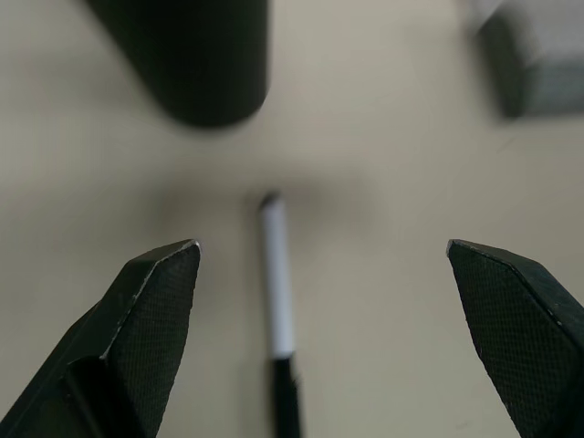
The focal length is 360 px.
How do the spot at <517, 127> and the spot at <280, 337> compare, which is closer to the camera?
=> The spot at <280, 337>.
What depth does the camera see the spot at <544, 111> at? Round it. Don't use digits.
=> Nineteen centimetres.
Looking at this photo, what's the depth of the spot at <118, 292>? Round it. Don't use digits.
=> Seven centimetres.
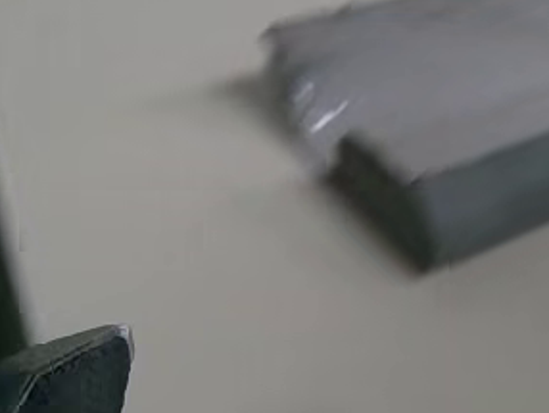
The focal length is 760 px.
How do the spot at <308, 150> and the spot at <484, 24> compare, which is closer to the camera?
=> The spot at <308, 150>.
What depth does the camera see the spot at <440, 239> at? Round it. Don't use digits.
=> Twenty-four centimetres.
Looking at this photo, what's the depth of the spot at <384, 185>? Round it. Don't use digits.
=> Twenty-five centimetres.
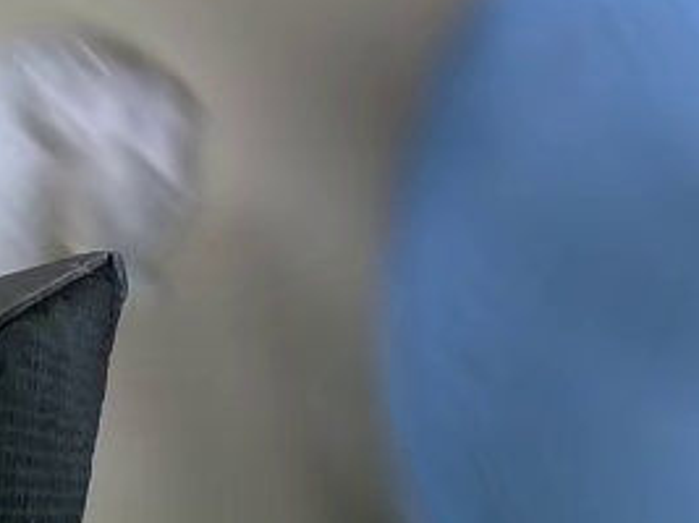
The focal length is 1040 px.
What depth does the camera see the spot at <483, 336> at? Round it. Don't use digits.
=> Fifteen centimetres.
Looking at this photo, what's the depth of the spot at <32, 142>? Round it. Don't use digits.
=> Fourteen centimetres.
